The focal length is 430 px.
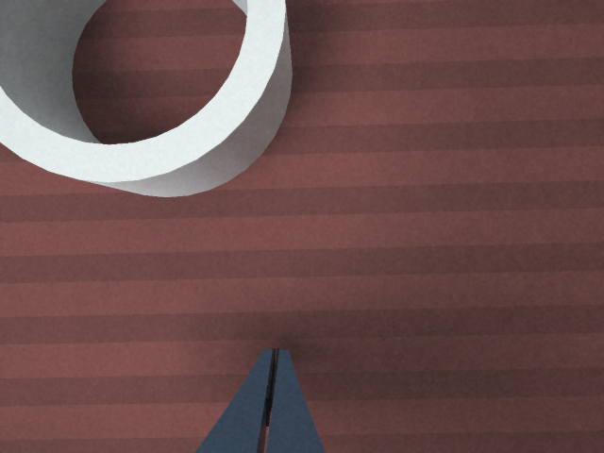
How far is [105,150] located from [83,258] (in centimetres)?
6.6

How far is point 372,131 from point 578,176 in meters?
0.08

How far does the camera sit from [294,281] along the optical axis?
165 millimetres

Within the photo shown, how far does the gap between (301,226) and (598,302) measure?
0.12 metres

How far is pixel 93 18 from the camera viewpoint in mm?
169

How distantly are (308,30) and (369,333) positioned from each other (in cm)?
12.0

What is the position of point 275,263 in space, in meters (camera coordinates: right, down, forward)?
(-0.010, 0.014, 0.166)

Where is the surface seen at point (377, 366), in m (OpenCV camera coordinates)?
(0.029, 0.054, 0.164)

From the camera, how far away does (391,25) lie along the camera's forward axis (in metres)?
0.17

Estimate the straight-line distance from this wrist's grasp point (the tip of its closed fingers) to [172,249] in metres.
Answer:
0.06

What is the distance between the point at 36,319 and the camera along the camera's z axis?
0.17 metres

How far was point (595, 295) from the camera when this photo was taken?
0.536 ft

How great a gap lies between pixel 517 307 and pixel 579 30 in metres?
0.11

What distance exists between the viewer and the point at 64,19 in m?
0.16

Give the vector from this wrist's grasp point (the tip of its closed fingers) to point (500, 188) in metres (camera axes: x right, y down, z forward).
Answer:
(0.086, -0.064, 0.007)

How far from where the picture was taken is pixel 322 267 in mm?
165

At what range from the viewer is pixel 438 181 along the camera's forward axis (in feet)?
0.54

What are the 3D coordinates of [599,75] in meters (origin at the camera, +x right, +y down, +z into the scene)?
(0.114, -0.058, 0.165)

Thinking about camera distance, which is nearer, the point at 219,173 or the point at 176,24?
the point at 219,173

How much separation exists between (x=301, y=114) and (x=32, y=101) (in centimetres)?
9.0

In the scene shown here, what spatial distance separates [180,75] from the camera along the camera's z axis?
0.17 metres

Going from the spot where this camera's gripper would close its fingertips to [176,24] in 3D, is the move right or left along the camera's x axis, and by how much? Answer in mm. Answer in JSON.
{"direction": "left", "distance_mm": 40}
